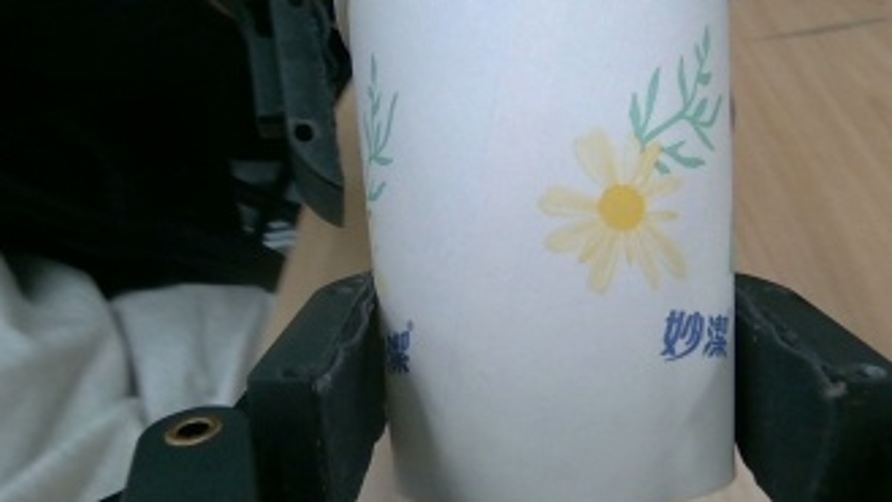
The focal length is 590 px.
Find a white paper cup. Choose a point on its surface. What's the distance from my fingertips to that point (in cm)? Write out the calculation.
Where the fingertips would meet: pixel (546, 318), depth: about 11.2 cm
White paper cup: pixel (543, 66), depth: about 7.1 cm
Ahead = object depth - fingertip depth = 7.1 - 11.2 = -4.1 cm
Right of the fingertips: about -0.4 cm
Down from the fingertips: about -3.3 cm
Distance = sqrt(ahead^2 + right^2 + down^2) = sqrt((-4.1)^2 + (-0.4)^2 + (-3.3)^2) = 5.3 cm
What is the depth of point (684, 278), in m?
0.076
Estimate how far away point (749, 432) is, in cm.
8.4
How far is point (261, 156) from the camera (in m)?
0.371
